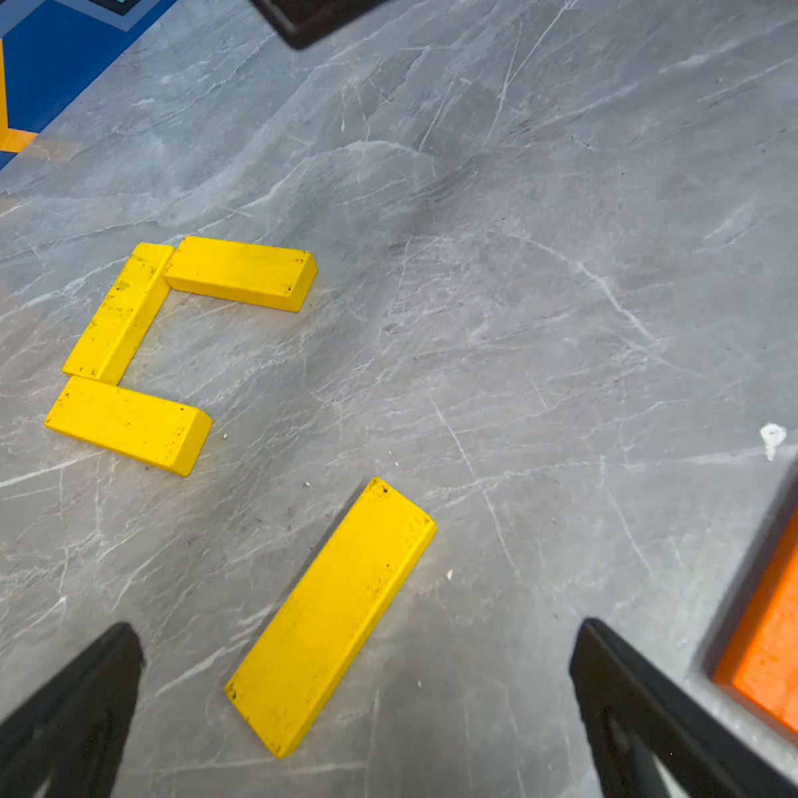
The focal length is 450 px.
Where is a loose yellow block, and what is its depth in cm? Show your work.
Position in the image: (332, 614)
Edges: (291, 592), (364, 643)
Size in pixels = √((364 - 291)² + (643 - 592)²) = 89 px
Actual size ≈ 3.2 cm
Distance = focal length × actual size / size in pixels = 450 × 3.2 / 89 = 16.2 cm
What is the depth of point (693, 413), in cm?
17.6
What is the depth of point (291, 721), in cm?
15.2
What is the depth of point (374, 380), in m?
0.217
